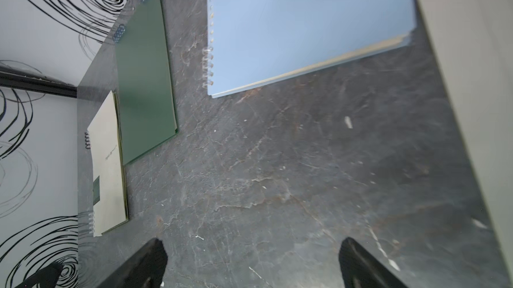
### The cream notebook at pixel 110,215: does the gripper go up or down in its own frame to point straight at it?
For pointing at the cream notebook at pixel 110,215, the required vertical shift in the gripper's frame is down.

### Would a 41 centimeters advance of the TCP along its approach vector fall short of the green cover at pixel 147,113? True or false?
False

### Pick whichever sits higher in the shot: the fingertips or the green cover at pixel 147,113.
The green cover at pixel 147,113 is higher in the shot.

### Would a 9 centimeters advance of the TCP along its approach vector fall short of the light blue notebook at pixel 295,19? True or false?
True

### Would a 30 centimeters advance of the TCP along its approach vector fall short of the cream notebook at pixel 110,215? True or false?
False

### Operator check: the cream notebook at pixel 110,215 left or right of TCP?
It's left for the cream notebook at pixel 110,215.

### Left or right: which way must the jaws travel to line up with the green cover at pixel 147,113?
Looks like left.

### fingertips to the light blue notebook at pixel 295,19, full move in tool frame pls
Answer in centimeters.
You'd move 3.7 centimeters right, 9.9 centimeters up and 13.5 centimeters forward.

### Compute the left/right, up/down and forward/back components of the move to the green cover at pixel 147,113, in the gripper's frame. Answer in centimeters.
The hand-frame displacement from the fingertips to the green cover at pixel 147,113 is 18.3 centimeters left, 2.6 centimeters down and 25.2 centimeters forward.

